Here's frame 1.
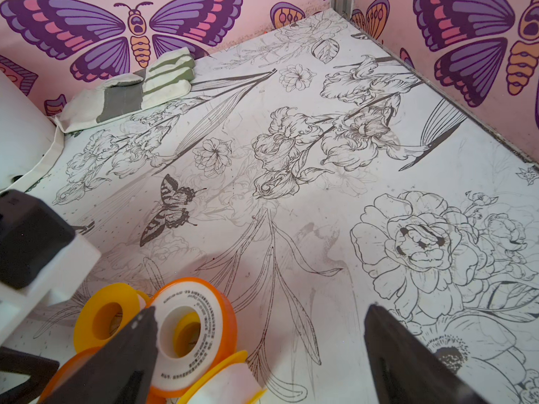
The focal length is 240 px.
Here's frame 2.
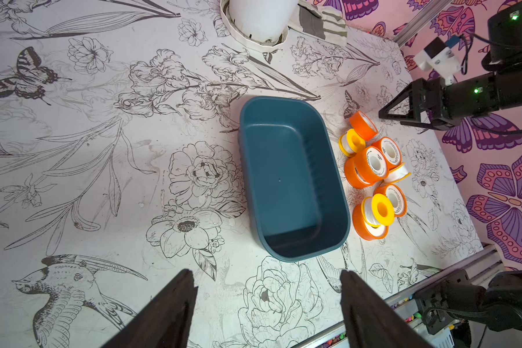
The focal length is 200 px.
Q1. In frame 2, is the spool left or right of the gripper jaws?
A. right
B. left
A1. A. right

